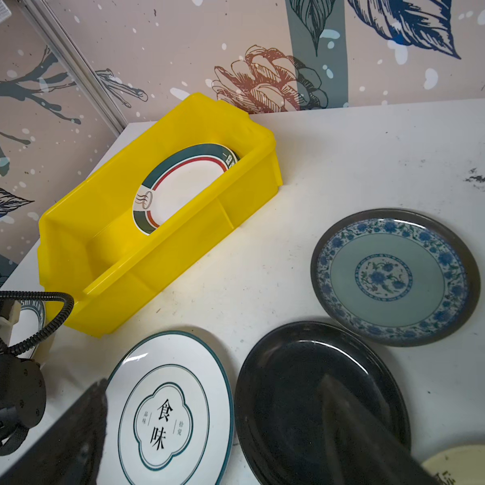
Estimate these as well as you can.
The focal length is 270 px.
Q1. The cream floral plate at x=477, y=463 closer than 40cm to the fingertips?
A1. yes

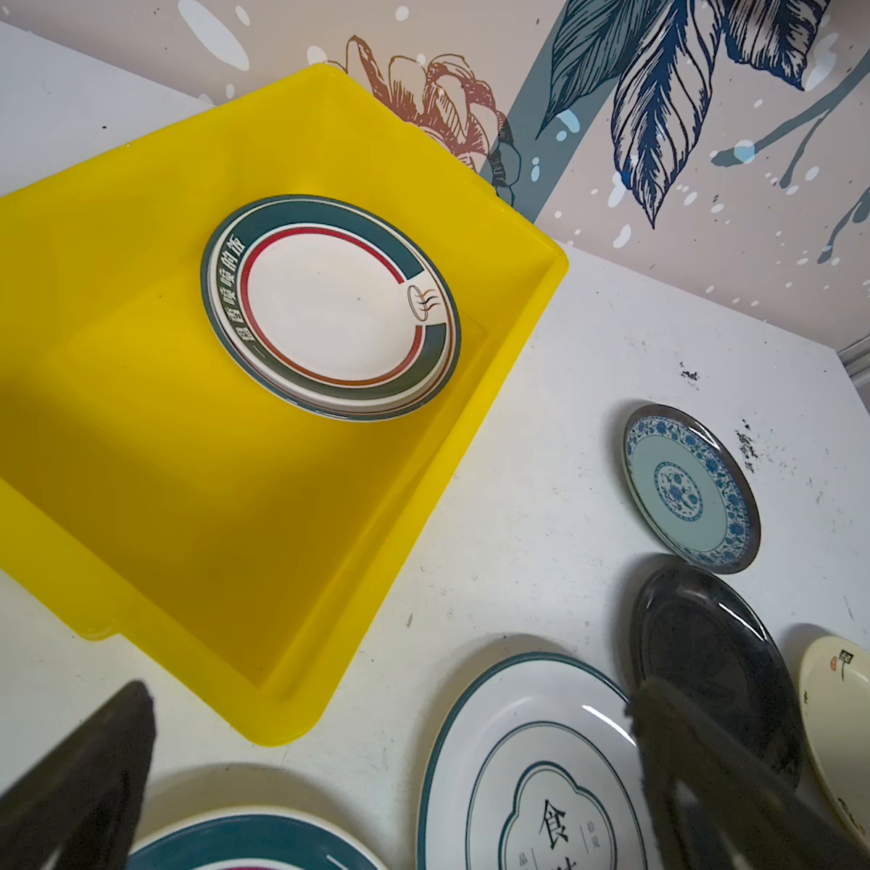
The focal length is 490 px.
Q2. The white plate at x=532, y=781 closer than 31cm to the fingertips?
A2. yes

